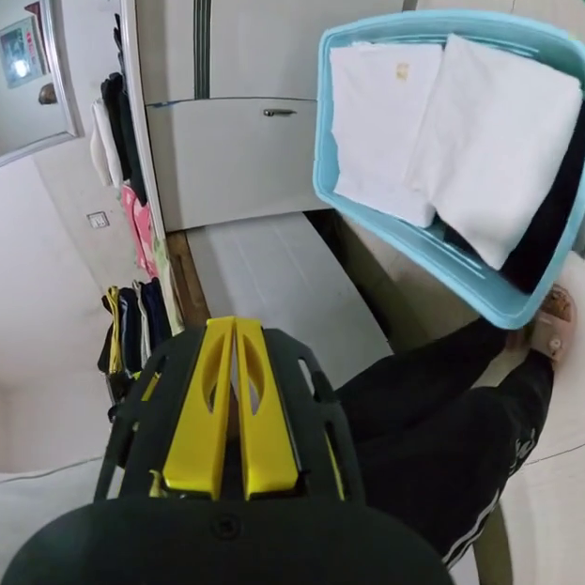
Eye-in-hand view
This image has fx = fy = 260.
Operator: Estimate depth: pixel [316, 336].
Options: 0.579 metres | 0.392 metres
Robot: 0.579 metres
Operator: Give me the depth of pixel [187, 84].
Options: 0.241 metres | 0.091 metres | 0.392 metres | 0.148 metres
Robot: 0.392 metres
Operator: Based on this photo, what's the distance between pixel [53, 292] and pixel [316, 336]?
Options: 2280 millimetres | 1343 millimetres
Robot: 1343 millimetres
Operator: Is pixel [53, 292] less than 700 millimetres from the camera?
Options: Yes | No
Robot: No
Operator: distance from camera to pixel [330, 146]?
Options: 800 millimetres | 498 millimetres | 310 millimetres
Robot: 498 millimetres
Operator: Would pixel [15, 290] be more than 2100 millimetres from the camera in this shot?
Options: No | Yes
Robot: No
